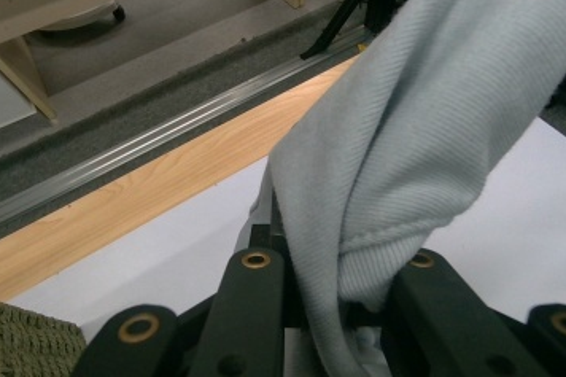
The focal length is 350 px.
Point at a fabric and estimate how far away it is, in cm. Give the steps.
Position in the image: (382, 164)
Edge pixels: (328, 92), (479, 192)
Size in pixels = sqrt((479 - 328)^2 + (192 - 92)^2) = 181 px
Actual size ≈ 3.8 cm
Distance = focal length * actual size / size in pixels = 350 * 3.8 / 181 = 7.3 cm
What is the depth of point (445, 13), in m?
0.062
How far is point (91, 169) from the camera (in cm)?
119.1
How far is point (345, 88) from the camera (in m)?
0.073
